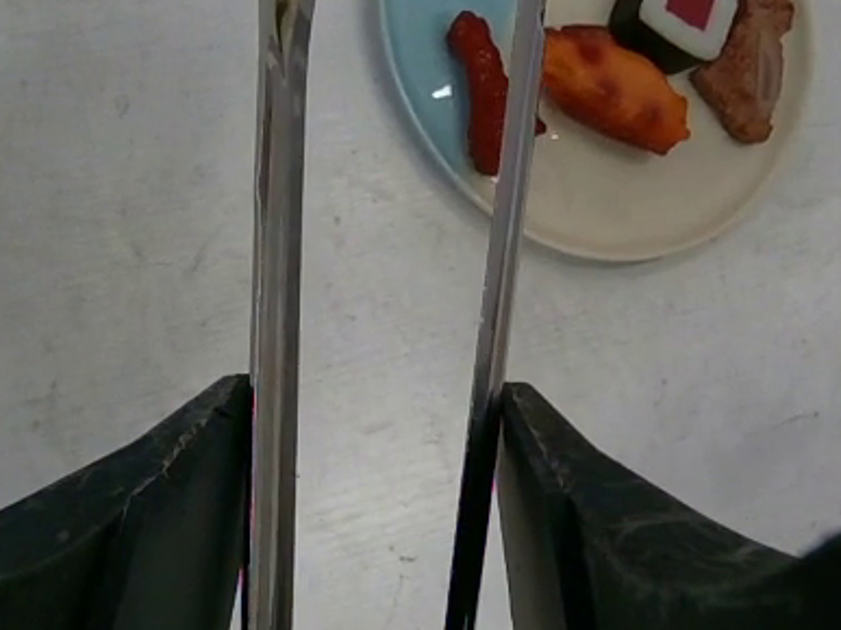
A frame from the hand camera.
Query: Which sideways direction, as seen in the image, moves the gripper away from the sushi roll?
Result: left
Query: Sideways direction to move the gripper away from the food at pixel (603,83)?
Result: left
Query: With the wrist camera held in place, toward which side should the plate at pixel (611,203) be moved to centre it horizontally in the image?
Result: left
